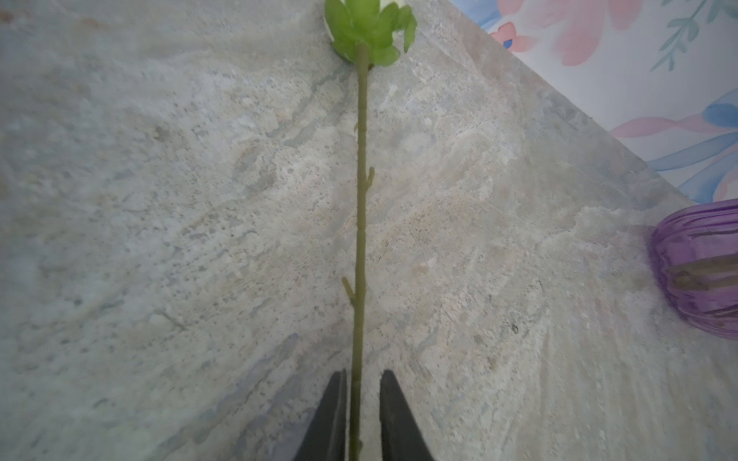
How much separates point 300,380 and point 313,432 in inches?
1.49

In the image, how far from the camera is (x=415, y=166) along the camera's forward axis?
15.3 centimetres

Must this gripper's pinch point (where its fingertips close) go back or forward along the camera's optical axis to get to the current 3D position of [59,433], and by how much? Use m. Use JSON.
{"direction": "back", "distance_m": 0.020}

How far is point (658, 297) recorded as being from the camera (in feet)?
0.722

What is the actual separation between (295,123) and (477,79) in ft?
0.514

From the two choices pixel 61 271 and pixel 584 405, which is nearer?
pixel 61 271

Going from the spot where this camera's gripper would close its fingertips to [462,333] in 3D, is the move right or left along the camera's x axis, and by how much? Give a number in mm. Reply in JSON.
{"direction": "right", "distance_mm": 53}

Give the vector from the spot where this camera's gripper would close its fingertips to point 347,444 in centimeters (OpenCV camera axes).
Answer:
(-0.5, 2.6, 0.8)

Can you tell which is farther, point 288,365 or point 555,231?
point 555,231

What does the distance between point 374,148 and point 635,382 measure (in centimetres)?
23.5

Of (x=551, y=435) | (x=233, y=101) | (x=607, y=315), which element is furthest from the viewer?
(x=607, y=315)

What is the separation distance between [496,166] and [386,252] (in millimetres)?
111

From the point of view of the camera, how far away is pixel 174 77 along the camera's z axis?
11.3 cm

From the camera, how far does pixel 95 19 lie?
10.7 centimetres

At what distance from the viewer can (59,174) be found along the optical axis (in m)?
0.090

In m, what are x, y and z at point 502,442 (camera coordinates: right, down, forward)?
(0.070, 0.096, 0.128)

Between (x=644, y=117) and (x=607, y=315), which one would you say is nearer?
(x=607, y=315)

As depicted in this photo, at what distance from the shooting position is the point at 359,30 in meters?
0.127

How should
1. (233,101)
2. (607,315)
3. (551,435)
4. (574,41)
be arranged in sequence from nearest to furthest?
(233,101) < (551,435) < (607,315) < (574,41)

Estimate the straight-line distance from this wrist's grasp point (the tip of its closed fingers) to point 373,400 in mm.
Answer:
22

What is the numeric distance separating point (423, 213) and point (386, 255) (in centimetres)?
3.5

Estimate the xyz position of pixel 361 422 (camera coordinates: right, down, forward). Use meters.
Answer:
(-0.001, 0.071, 0.105)

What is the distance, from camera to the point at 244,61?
5.05 inches

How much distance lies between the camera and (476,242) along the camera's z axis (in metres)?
0.156

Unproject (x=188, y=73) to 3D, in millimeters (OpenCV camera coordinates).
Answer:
(-79, -69, 116)

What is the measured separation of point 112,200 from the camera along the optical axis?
0.093 meters

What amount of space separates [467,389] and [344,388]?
0.258 feet
